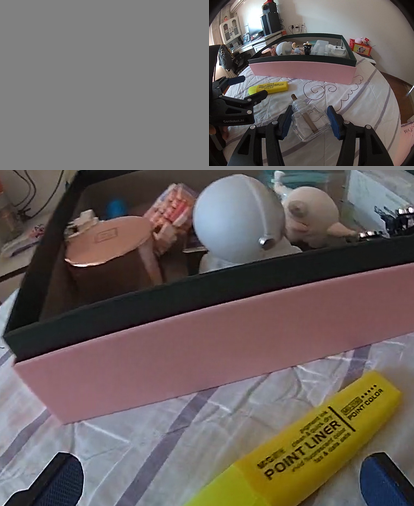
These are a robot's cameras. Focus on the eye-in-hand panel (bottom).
Say how far the highlighter located at (x=288, y=464) is from the surface at (x=201, y=399). Answer in cm. Leave out the unit.
Answer:
5.3
Say how far the surface at (x=109, y=468) is from the surface at (x=332, y=242). Answer in cm. Leave out the unit.
Answer:
17.8
Say how far the surface at (x=398, y=402) is from the surface at (x=118, y=427). Answer in cm. Leave out the unit.
Answer:
12.2
Say how far the surface at (x=177, y=422) is from the surface at (x=178, y=474). Answer in cm. Leave out the unit.
Answer:
2.4
For this image, determine the depth of the surface at (x=332, y=242). Answer in cm. Leave out the unit.
Answer:
19.3
